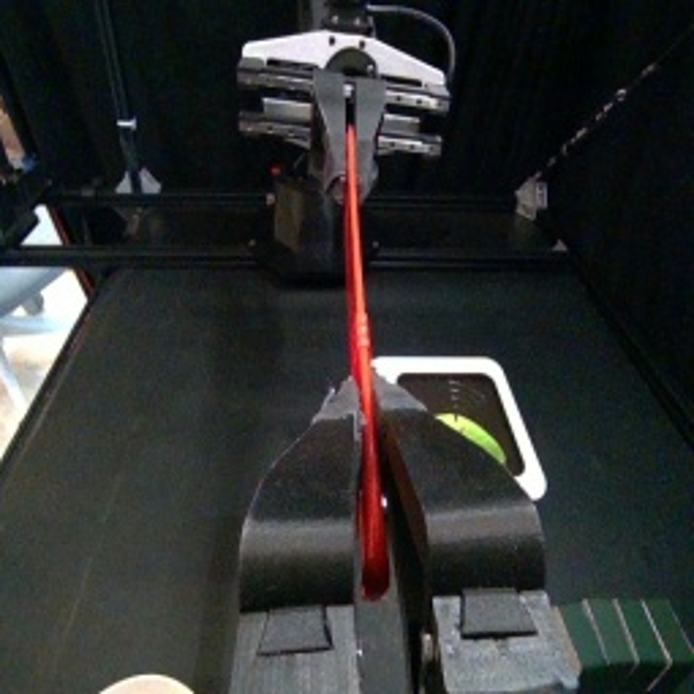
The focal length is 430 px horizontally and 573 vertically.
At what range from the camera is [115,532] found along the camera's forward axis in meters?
0.36

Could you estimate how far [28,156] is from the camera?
0.70 metres

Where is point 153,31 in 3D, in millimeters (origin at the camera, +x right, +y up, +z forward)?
(-306, 375, 671)

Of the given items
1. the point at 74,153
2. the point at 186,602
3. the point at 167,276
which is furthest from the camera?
the point at 74,153

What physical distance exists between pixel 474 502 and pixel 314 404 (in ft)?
1.34

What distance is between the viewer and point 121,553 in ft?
1.15

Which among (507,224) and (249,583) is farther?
(507,224)

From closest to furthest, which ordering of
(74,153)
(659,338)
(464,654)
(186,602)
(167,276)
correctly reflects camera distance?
(464,654), (186,602), (659,338), (167,276), (74,153)

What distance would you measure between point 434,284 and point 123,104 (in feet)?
1.76

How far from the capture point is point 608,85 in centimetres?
63.9

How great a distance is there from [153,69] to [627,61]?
725mm

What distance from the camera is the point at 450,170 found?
803 millimetres

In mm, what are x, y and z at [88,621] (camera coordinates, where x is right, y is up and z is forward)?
(-193, -154, 317)

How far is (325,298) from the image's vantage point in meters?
0.62

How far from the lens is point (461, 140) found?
0.77 metres

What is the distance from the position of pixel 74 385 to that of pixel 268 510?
491 mm

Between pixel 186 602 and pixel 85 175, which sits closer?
pixel 186 602

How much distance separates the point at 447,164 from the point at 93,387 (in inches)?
25.26

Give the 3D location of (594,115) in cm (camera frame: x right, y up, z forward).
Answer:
(38.9, 27.2, 66.3)

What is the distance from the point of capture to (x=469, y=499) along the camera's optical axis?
0.08m

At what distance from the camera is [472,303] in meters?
0.64

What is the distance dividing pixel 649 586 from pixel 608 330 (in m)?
0.33

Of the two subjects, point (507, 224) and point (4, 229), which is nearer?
point (4, 229)
